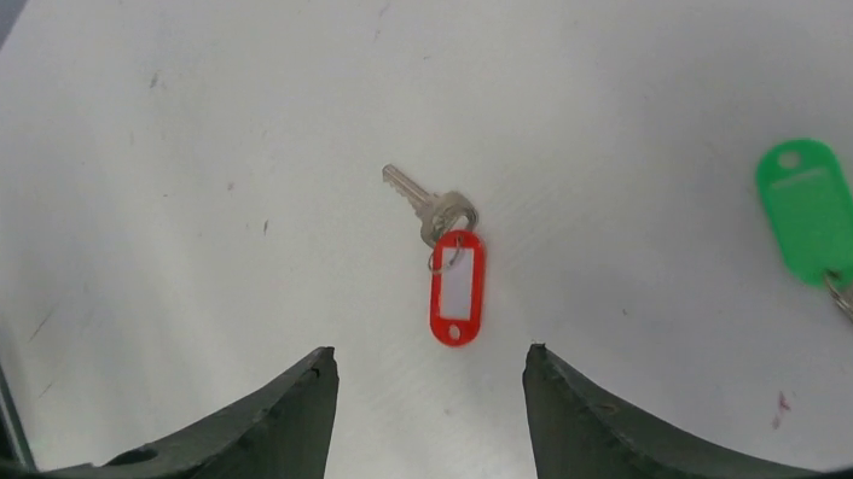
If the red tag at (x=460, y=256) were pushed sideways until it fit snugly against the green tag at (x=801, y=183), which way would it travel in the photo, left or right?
right
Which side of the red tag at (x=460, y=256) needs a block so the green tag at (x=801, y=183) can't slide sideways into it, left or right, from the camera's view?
right
